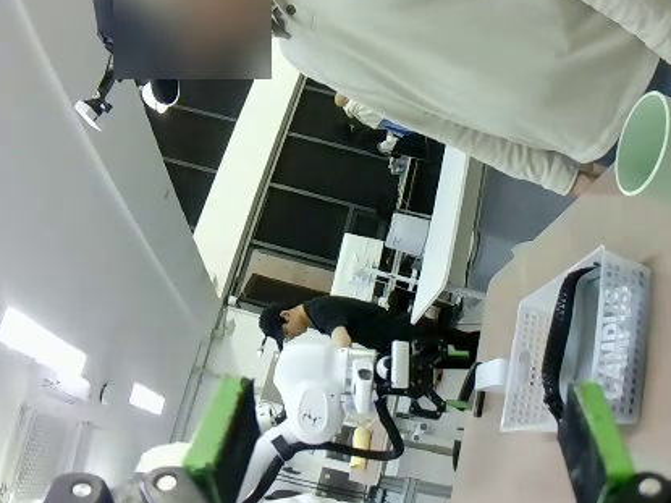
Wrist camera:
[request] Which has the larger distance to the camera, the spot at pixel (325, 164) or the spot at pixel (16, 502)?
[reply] spot at pixel (325, 164)
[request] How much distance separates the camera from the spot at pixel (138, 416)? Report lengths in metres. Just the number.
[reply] 4.10
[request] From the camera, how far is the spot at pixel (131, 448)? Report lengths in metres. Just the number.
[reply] 4.05
